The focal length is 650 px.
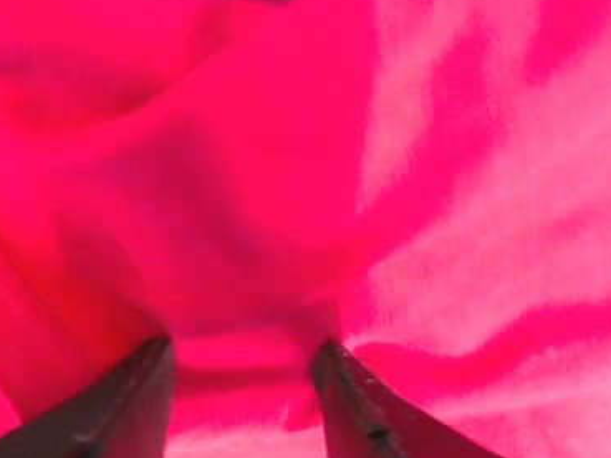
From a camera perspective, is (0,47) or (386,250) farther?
(386,250)

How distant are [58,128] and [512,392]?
0.375ft

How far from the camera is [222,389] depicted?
0.144m

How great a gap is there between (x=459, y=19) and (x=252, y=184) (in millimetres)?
46

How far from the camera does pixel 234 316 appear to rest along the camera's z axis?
13.5 cm

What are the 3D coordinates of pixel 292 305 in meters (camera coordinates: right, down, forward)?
(-0.003, 0.016, 0.135)

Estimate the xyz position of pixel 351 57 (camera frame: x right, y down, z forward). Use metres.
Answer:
(0.008, -0.030, 0.115)

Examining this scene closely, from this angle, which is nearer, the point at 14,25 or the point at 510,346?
the point at 14,25

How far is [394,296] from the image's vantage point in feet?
0.458

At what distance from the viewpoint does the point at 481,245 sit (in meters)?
0.139

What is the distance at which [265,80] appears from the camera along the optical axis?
0.114 m

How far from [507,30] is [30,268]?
0.332 ft

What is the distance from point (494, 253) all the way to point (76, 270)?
0.286 feet

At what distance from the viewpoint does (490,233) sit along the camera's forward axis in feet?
0.452

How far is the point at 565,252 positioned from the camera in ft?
0.470

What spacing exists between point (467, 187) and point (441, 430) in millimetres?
54

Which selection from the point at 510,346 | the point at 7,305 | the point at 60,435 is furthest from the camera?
the point at 510,346

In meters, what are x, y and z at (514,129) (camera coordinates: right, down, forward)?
(0.039, -0.018, 0.126)

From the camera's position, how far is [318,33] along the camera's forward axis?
11.3cm

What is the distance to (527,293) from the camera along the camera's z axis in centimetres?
14.6

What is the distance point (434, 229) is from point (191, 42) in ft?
0.196

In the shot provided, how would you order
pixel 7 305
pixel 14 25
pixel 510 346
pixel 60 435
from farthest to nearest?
1. pixel 510 346
2. pixel 7 305
3. pixel 14 25
4. pixel 60 435

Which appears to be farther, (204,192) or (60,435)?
(204,192)
